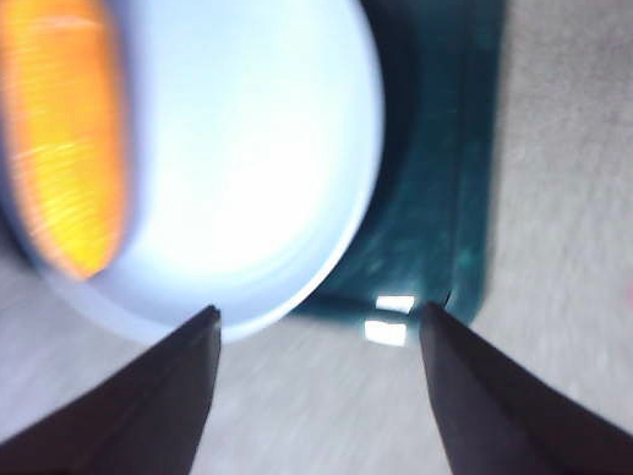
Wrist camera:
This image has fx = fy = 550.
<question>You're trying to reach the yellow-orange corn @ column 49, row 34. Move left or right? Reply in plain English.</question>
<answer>To reach the yellow-orange corn @ column 49, row 34, the hand has to go left.</answer>
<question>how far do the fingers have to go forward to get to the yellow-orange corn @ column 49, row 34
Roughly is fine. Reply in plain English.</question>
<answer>The remaining forward travel before the fingers are even with the yellow-orange corn @ column 49, row 34 is 0.14 m.</answer>
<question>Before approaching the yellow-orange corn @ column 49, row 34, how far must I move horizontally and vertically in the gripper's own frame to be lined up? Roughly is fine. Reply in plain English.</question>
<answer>The sideways and vertical offset from the gripper's axis to the yellow-orange corn @ column 49, row 34 is 0.12 m to the left and 0.05 m up.</answer>
